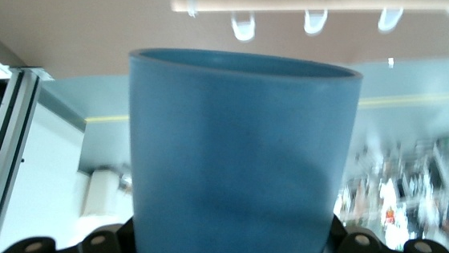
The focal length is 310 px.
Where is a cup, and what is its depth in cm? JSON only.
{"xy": [241, 135], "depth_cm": 7.7}
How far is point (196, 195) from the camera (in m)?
0.083
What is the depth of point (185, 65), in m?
0.076
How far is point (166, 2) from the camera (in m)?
0.470
